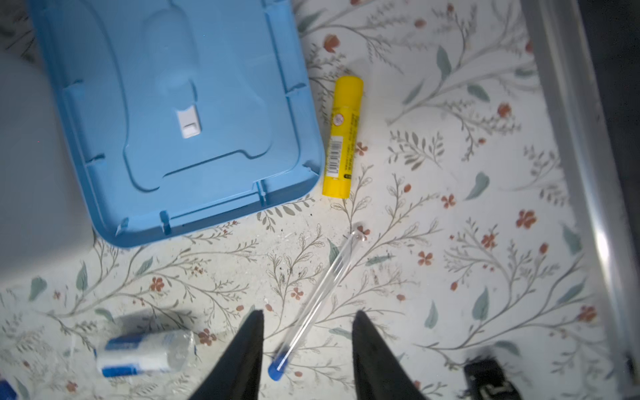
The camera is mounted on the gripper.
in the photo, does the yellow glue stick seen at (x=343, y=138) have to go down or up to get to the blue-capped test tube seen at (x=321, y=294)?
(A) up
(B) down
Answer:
(B) down
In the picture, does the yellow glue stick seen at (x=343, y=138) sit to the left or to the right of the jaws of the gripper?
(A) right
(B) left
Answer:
(A) right
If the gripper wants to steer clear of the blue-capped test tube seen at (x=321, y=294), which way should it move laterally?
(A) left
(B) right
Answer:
(A) left
